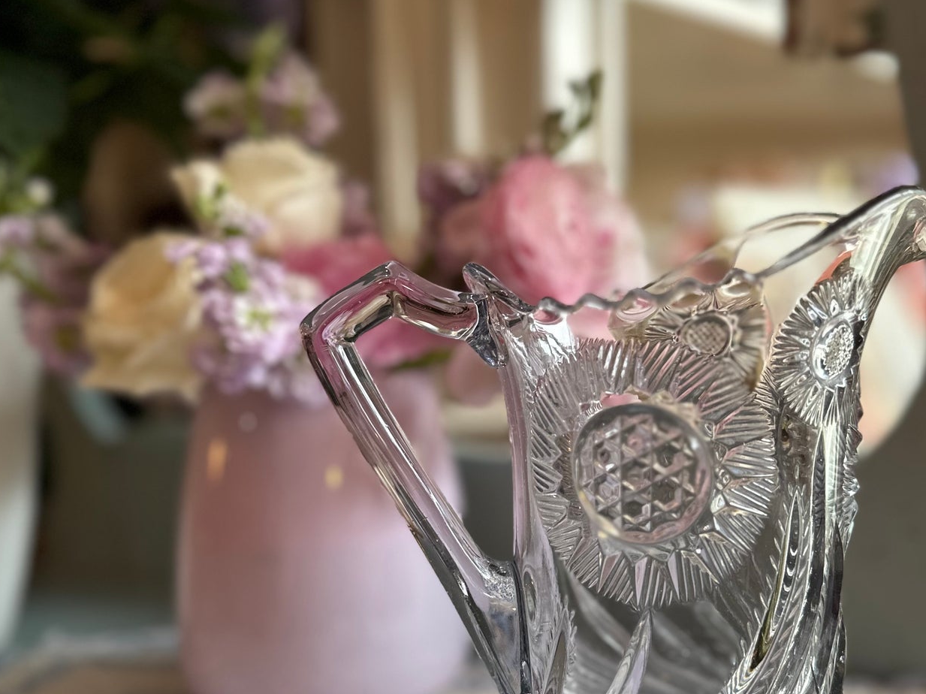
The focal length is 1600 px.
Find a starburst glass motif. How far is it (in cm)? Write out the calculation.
Position in the image: (651, 468)
Opposite edges: (610, 343), (689, 598)
Size in pixels = sqrt((689 - 610)^2 + (598 - 343)^2) = 267 px
Real size: about 5.7 cm
Depth = focal length * real size / size in pixels = 1600 * 5.7 / 267 = 34.2 cm
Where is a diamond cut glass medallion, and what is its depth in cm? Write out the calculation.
Position in the image: (640, 472)
Opposite edges: (590, 417), (692, 524)
Size in pixels = sqrt((692 - 590)^2 + (524 - 417)^2) = 148 px
Real size: about 3.1 cm
Depth = focal length * real size / size in pixels = 1600 * 3.1 / 148 = 33.5 cm
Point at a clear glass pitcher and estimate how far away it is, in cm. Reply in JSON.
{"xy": [662, 595], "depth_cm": 35.2}
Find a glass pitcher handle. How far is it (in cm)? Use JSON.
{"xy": [398, 456], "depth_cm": 37.0}
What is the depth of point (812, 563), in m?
0.348
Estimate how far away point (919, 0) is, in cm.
49.5
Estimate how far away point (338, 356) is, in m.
0.368
